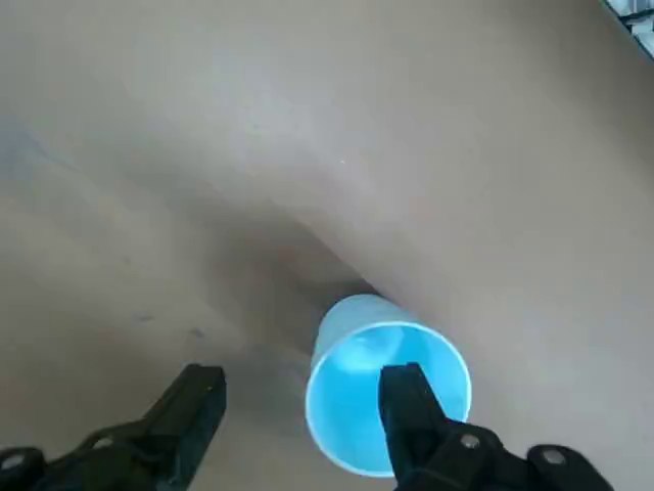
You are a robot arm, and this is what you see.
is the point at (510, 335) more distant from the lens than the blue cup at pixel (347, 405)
Yes.
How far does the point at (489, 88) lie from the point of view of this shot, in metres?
0.236 metres from the camera.
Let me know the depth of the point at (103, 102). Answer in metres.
It's about 0.223 metres away.
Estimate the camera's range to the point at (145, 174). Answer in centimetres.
23.1 centimetres from the camera.
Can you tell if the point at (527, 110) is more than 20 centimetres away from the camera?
Yes.
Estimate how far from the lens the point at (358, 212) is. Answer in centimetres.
Close to 24.4 centimetres.
